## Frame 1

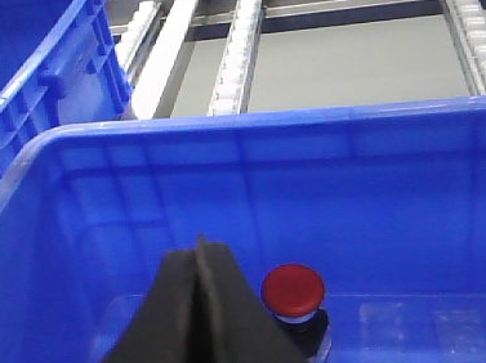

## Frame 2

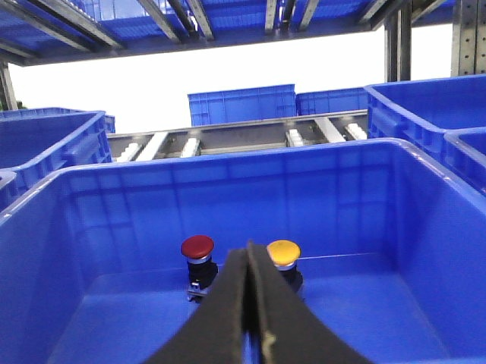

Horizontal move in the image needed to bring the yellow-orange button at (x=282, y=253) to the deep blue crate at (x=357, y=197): right.
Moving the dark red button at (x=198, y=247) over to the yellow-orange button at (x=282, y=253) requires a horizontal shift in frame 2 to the right.
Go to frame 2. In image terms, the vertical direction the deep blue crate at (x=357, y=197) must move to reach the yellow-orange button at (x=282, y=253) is down.
